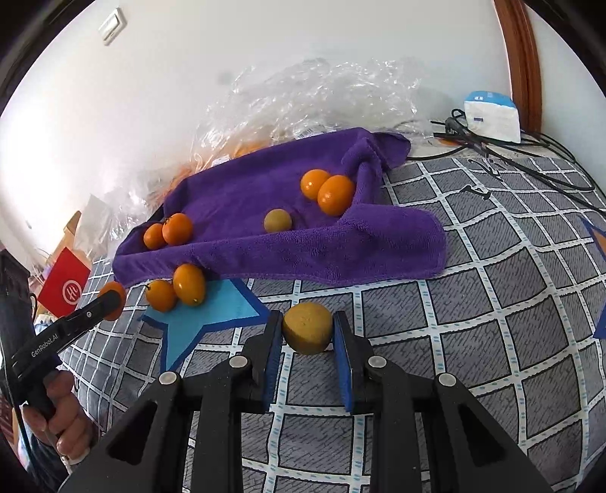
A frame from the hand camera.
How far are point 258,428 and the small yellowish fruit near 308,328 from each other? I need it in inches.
2.6 inches
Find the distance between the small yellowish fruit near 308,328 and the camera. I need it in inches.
4.2 inches
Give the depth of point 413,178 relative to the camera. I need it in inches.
8.3 inches
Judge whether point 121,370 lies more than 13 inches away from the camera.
no
